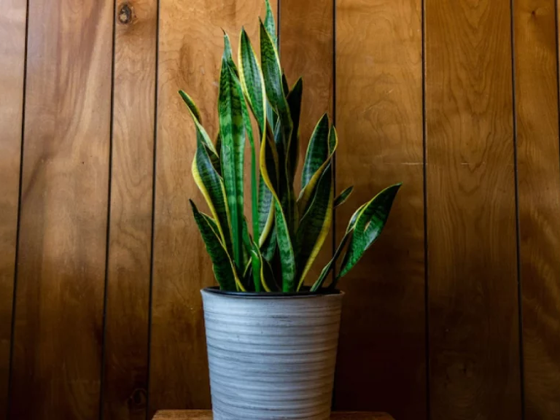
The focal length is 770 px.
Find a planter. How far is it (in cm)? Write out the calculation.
Position in the image: (271, 354)
Opposite edges: (208, 348), (334, 359)
Apparent span = √((334 - 208)² + (359 - 348)²) = 126 px
Physical span ≈ 21.6 cm
Distance = focal length · physical span / apparent span = 770 · 21.6 / 126 = 132.0 cm
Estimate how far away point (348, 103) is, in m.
1.76
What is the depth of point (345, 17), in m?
1.77
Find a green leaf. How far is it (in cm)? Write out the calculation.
Position in the image: (232, 154)
Opposite edges: (224, 59), (240, 268)
Apparent span = √((240 - 224)² + (268 - 59)²) = 210 px
Physical span ≈ 38.9 cm
Distance = focal length · physical span / apparent span = 770 · 38.9 / 210 = 142.6 cm
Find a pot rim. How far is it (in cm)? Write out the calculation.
Position in the image: (271, 293)
Opposite edges: (200, 290), (343, 293)
Apparent span = √((343 - 200)² + (293 - 290)²) = 143 px
Physical span ≈ 24.3 cm
Distance = focal length · physical span / apparent span = 770 · 24.3 / 143 = 130.8 cm
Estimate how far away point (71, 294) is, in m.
1.72
